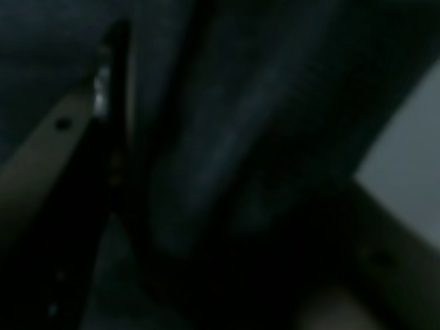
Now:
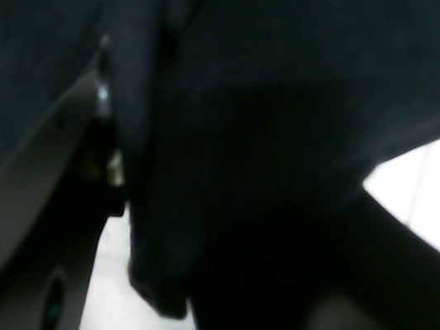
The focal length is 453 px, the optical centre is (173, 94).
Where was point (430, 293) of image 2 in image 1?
on the gripper
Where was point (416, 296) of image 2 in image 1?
on the gripper
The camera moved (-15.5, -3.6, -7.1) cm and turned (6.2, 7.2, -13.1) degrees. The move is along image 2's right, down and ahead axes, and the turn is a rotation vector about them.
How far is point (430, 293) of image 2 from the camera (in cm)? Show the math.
Match in image 1: it moves with the camera, so can't triangulate
Depth ~ 5.2 cm
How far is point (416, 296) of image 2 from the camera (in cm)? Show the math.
Match in image 1: it moves with the camera, so can't triangulate
Depth ~ 5.2 cm
